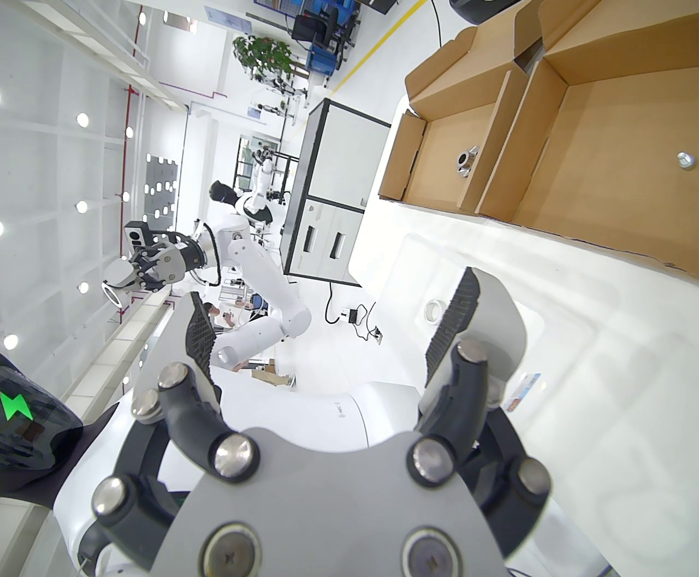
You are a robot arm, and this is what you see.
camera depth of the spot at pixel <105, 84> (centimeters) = 407.9
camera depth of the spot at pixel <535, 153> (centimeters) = 34.9
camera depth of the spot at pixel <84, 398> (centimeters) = 442.1
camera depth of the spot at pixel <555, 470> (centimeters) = 27.5
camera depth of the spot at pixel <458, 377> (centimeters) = 6.9
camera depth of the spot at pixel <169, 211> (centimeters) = 574.1
